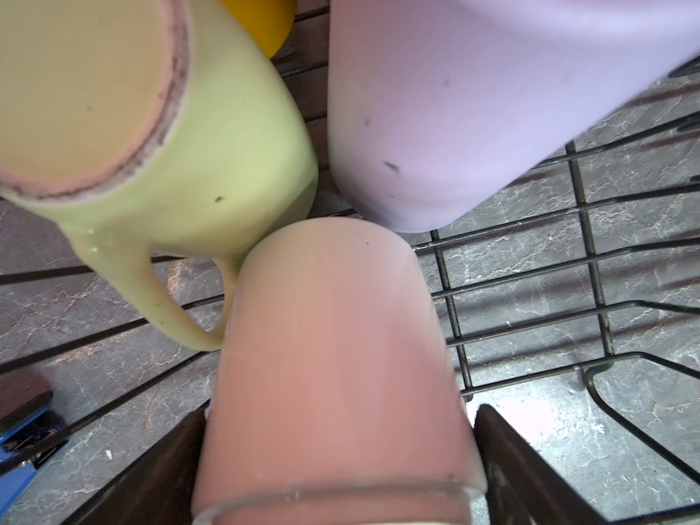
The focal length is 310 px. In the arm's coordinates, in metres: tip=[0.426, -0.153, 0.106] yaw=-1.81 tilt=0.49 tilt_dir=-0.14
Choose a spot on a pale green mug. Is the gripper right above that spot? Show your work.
Pale green mug: at (212, 171)
Spot straight below the gripper: (335, 428)
Gap right in the picture: about -0.030 m
Gap up in the picture: about 0.070 m
Picture right, in the arm's axes = (cos(yaw), sin(yaw)) = (cos(-1.81), sin(-1.81)) = (-0.237, -0.972)
Picture up, in the arm's axes = (-sin(yaw), cos(yaw)) = (0.972, -0.237)
Move = gap right * picture right + gap up * picture up = -0.030 * (-0.237, -0.972) + 0.070 * (0.972, -0.237) = (0.075, 0.013) m
Goal = tip + move = (0.426, -0.153) + (0.075, 0.013) = (0.501, -0.140) m
Distance to move = sqrt(0.075^2 + 0.013^2) = 0.076 m
Lined up (within 0.02 m)? 0.076 >= 0.02, so no
